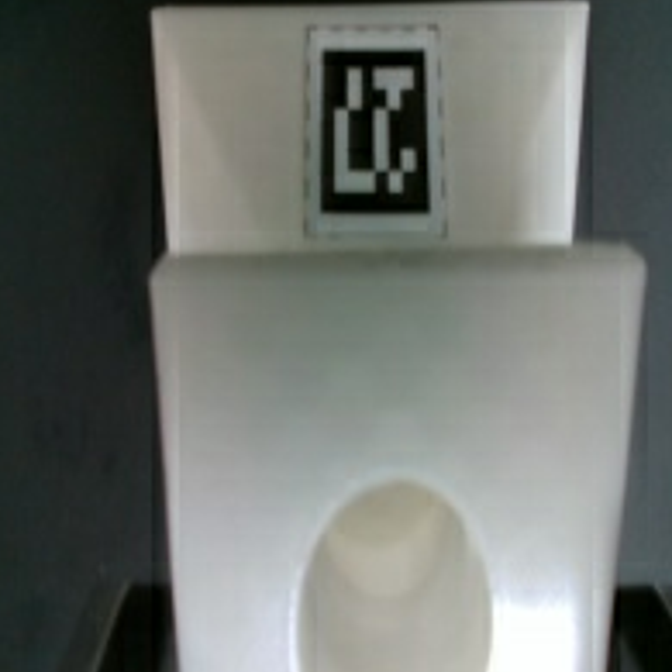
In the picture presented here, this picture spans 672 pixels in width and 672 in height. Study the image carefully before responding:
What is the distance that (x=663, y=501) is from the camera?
0.14 m

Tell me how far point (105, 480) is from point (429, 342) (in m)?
0.10

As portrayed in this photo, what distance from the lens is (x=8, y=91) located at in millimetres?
120

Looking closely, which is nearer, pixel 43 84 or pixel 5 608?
pixel 43 84

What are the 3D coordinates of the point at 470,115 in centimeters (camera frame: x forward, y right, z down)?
(8.3, 2.1, -1.9)

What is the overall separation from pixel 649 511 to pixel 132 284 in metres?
0.13

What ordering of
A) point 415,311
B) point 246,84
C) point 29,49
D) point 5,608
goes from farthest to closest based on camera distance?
point 5,608 > point 29,49 > point 246,84 > point 415,311

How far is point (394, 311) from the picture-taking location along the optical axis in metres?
0.06

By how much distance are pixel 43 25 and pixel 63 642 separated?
0.09 metres

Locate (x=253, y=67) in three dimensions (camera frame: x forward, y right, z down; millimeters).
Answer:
(82, -12, -23)

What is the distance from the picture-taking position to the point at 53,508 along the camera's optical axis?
13.8 cm

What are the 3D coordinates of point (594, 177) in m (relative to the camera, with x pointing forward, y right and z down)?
(0.123, 0.059, -0.020)

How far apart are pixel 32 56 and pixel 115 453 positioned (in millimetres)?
54

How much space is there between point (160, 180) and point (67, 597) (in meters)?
0.07

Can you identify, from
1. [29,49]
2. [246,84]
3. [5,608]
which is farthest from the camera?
[5,608]

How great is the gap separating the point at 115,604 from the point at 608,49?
11.4 cm

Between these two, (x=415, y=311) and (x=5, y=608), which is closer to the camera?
(x=415, y=311)

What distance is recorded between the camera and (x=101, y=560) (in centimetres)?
14.1

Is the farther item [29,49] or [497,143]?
[29,49]

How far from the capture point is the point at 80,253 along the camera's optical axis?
12.6cm

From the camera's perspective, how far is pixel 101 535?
14.0cm

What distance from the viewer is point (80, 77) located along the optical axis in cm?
11.9

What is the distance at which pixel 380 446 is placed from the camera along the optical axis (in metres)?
0.07
